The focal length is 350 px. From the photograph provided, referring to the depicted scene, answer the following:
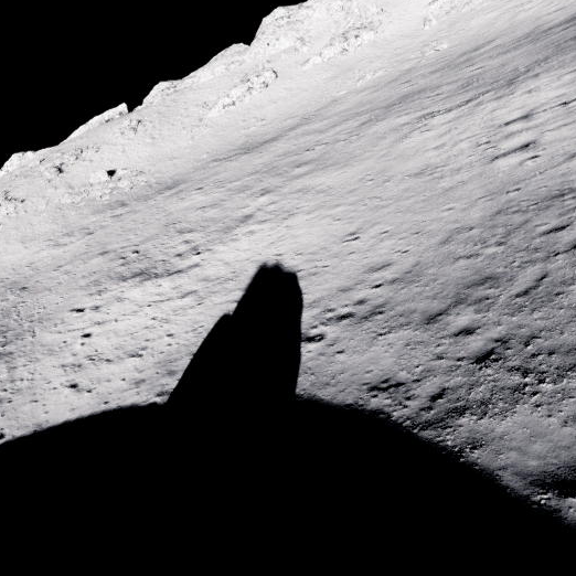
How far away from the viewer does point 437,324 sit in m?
9.24

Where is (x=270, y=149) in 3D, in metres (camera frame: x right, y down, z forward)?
(-1.58, -13.59, 35.59)

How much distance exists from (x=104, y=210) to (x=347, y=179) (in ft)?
100.0

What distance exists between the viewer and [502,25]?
38.4 meters

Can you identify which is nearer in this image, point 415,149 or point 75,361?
point 75,361

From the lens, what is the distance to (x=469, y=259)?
1071 cm

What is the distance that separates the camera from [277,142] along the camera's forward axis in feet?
122

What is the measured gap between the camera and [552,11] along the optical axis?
34132 millimetres

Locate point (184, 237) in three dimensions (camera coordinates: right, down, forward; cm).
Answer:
(-718, -348, 2544)

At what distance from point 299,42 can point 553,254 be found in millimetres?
60856

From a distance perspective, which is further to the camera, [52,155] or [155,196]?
[52,155]

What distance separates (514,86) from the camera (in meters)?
19.5

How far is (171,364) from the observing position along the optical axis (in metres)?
14.5

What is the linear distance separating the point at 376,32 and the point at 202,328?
5574cm

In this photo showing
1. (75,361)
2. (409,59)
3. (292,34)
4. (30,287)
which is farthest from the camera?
(292,34)

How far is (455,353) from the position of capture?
8.12 m

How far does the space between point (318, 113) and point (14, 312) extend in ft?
117

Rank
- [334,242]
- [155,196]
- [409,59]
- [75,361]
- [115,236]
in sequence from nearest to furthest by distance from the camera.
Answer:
1. [334,242]
2. [75,361]
3. [115,236]
4. [155,196]
5. [409,59]

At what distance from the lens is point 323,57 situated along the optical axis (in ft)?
174

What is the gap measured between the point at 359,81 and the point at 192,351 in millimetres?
42709

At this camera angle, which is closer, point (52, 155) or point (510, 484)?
point (510, 484)

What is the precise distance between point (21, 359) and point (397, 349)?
2005 cm

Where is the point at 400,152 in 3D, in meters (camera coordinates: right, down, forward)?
(6.60, -7.88, 20.72)
